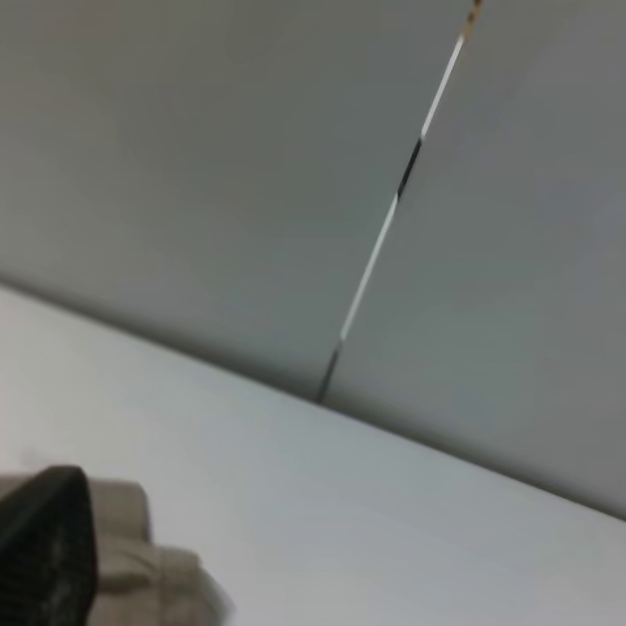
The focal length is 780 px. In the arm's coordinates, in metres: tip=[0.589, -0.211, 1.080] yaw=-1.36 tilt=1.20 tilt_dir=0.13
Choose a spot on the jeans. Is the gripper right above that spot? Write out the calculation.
Jeans: at (120, 554)
Going straight down, the gripper lands: below the image
Error right in the image: about -0.073 m
Error up in the image: about 0.161 m
Image right, in the arm's axes = (cos(yaw), sin(yaw)) = (cos(-1.36), sin(-1.36)) = (0.209, -0.978)
Image up, in the arm's axes = (-sin(yaw), cos(yaw)) = (0.978, 0.209)
Move = error right * image right + error up * image up = -0.073 * (0.209, -0.978) + 0.161 * (0.978, 0.209) = (0.142, 0.105) m
New position = tip + move = (0.589, -0.211) + (0.142, 0.105) = (0.731, -0.106) m
Length of the move = sqrt(0.142^2 + 0.105^2) = 0.177 m
Lined up (within 0.02 m)? 0.177 >= 0.02, so no
